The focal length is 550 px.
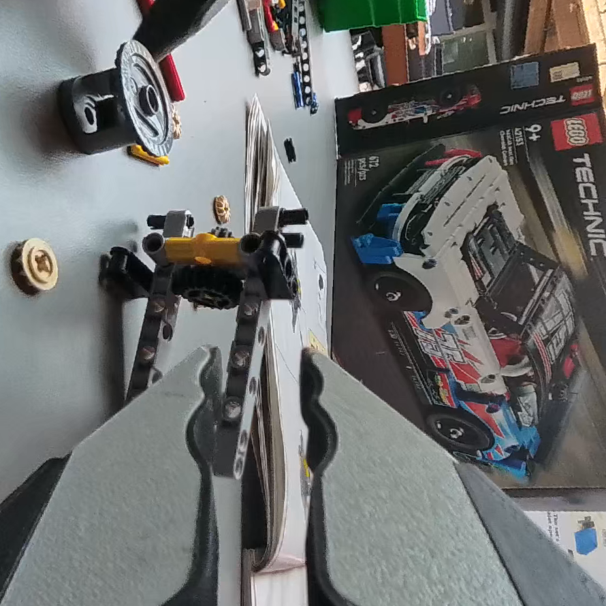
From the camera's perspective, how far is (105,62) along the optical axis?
190mm

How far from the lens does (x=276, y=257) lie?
0.527 feet

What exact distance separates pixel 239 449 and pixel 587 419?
376 mm

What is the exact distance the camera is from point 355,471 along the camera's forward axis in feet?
0.30

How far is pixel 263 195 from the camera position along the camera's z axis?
33.4 centimetres

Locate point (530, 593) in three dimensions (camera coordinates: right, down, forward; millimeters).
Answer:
(30, 38, 69)

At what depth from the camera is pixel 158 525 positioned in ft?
0.25

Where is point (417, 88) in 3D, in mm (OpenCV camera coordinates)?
(119, -221, 656)

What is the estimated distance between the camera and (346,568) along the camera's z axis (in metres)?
0.07

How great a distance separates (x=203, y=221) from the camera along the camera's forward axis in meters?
0.25

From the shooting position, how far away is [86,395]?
0.15 m

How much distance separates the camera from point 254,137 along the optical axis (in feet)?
1.11

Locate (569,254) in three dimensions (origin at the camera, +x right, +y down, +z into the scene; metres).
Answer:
(0.235, -0.037, 0.525)
